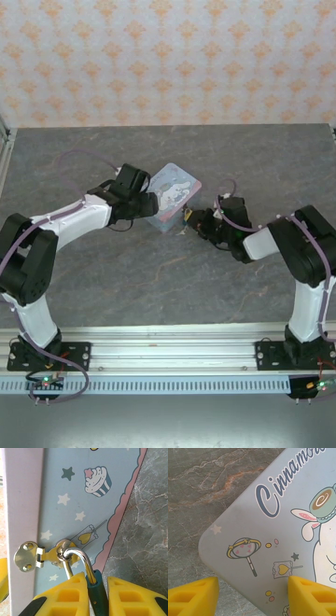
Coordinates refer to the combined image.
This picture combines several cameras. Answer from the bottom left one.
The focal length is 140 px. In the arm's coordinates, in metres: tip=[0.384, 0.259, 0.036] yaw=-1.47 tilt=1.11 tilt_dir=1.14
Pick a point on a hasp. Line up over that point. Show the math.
Hasp: at (29, 557)
Spot straight below the gripper: (101, 582)
Error right in the picture ≈ -0.020 m
Error up in the picture ≈ 0.017 m
Picture right, in the arm's axes = (cos(yaw), sin(yaw)) = (cos(-1.47), sin(-1.47)) = (0.101, -0.995)
Picture up, in the arm's axes = (-sin(yaw), cos(yaw)) = (0.995, 0.101)
Move = error right * picture right + error up * picture up = -0.020 * (0.101, -0.995) + 0.017 * (0.995, 0.101) = (0.015, 0.022) m
Goal = tip + move = (0.384, 0.259) + (0.015, 0.022) = (0.399, 0.281) m
Distance to move = sqrt(0.015^2 + 0.022^2) = 0.027 m
Already lined up (within 0.02 m)? 0.027 >= 0.02, so no
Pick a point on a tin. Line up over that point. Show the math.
Tin: at (57, 500)
Spot straight below the gripper: (101, 582)
Error right in the picture ≈ -0.003 m
Error up in the picture ≈ 0.054 m
Picture right, in the arm's axes = (cos(yaw), sin(yaw)) = (cos(-1.47), sin(-1.47)) = (0.101, -0.995)
Picture up, in the arm's axes = (-sin(yaw), cos(yaw)) = (0.995, 0.101)
Move = error right * picture right + error up * picture up = -0.003 * (0.101, -0.995) + 0.054 * (0.995, 0.101) = (0.053, 0.008) m
Goal = tip + move = (0.384, 0.259) + (0.053, 0.008) = (0.437, 0.267) m
Distance to move = sqrt(0.053^2 + 0.008^2) = 0.054 m
Already lined up (within 0.02 m)? 0.054 >= 0.02, so no
